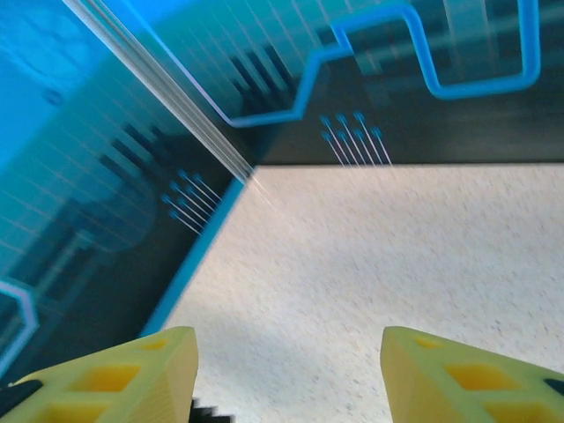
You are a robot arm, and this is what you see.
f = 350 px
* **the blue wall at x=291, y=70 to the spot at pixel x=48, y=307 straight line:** 63 cm
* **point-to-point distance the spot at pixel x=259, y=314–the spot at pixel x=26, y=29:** 65 cm
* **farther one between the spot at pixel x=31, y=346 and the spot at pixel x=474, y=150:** the spot at pixel x=31, y=346
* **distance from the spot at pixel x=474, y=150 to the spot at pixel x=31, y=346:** 86 cm
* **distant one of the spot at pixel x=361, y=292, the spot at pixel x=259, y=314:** the spot at pixel x=259, y=314
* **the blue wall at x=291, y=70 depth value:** 59 cm
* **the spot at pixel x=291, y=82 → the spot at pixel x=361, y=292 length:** 38 cm
